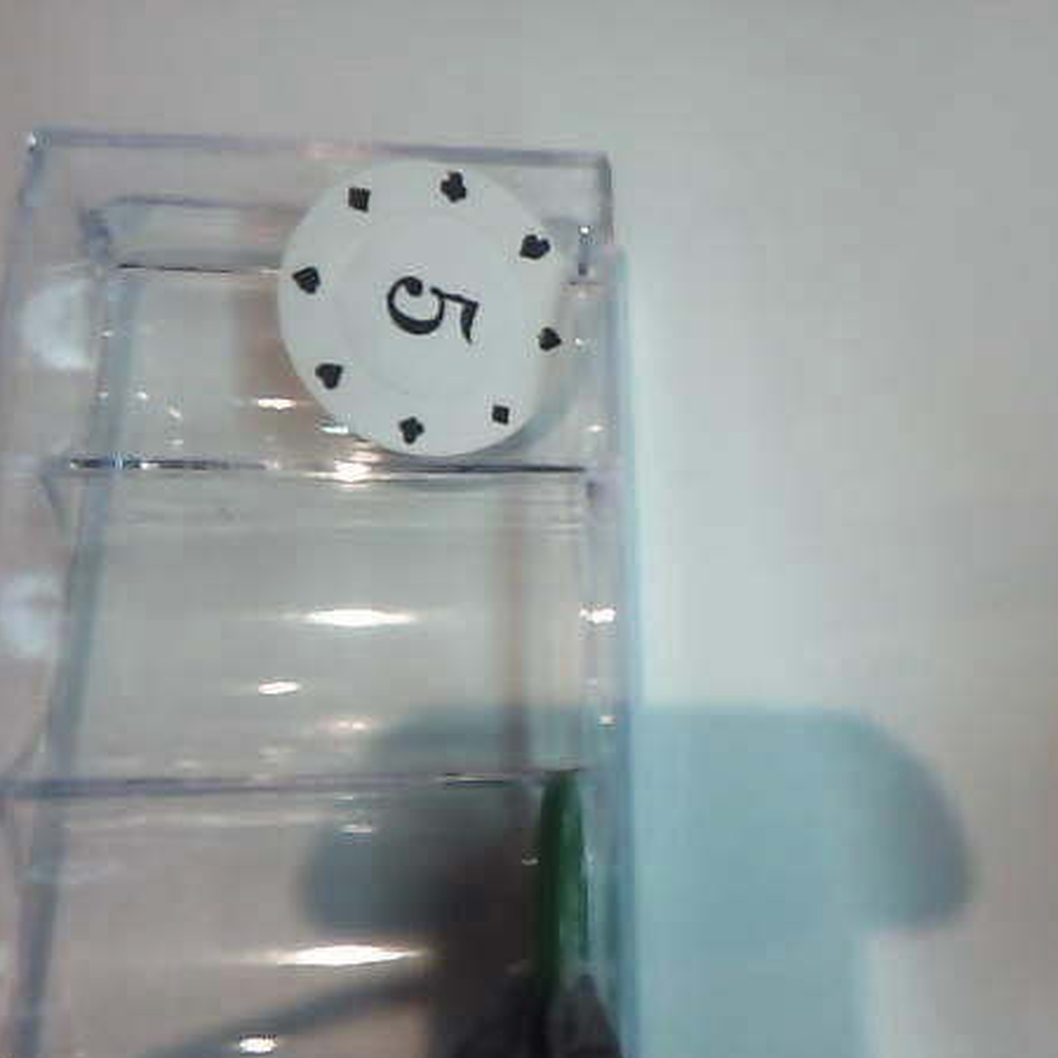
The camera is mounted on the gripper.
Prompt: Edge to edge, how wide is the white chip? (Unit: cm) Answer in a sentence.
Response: The span of the white chip from edge to edge is 3.7 cm.

